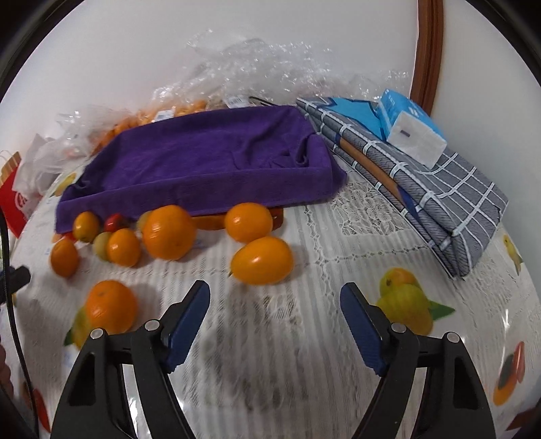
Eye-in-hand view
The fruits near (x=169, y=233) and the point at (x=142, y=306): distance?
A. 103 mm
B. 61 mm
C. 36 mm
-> B
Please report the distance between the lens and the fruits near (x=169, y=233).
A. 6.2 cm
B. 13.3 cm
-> B
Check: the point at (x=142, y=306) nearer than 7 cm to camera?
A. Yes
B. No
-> B
